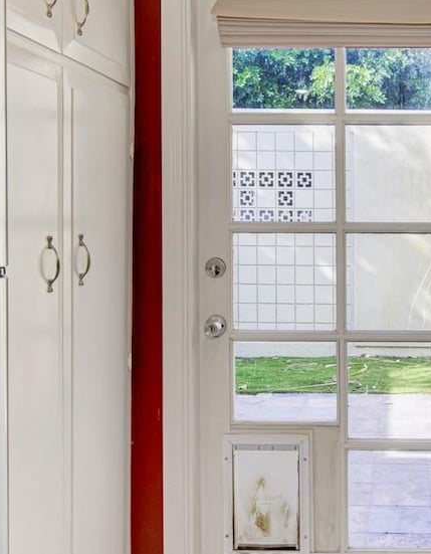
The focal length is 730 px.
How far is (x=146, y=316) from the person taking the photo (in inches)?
84.3

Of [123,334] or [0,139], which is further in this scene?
[123,334]

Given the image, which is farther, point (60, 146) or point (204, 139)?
point (204, 139)

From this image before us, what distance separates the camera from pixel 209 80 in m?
2.15

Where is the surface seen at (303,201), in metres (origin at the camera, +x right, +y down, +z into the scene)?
(0.26, -0.22, 2.16)

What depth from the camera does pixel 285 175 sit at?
84.9 inches

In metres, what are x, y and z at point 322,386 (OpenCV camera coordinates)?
(0.32, 0.32, 2.19)

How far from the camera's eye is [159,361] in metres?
2.14

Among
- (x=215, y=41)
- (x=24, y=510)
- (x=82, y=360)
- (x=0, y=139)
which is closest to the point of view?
(x=0, y=139)

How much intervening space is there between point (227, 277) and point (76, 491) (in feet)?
2.45

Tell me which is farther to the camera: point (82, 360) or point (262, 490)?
point (262, 490)

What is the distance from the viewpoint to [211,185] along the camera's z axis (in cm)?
217

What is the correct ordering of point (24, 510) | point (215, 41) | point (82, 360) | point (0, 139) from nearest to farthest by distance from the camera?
point (0, 139) < point (24, 510) < point (82, 360) < point (215, 41)

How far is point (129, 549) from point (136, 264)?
0.81 m

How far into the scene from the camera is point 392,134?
2124mm

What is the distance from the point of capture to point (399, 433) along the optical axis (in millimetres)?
2176

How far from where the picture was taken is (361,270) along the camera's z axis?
2.16 m

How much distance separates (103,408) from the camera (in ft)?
6.37

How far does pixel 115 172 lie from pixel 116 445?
75cm

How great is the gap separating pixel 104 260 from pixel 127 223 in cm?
20

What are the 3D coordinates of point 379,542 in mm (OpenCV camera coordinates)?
(481, 776, 2192)

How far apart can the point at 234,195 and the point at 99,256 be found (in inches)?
19.3

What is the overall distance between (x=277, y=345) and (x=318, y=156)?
57cm
